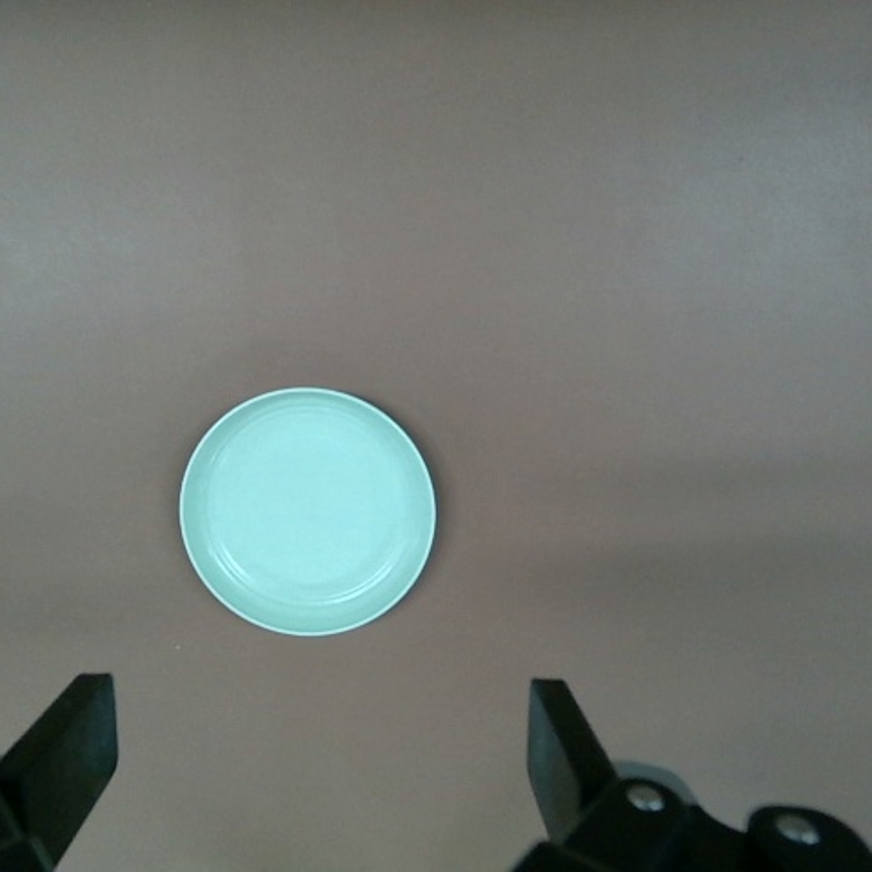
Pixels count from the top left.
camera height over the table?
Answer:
roughly 0.550 m
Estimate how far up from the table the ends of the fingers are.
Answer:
roughly 0.399 m
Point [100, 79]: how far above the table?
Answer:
roughly 0.000 m
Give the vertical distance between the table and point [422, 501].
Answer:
roughly 0.018 m
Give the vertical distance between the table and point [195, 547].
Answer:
roughly 0.022 m
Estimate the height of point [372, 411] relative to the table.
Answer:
roughly 0.022 m
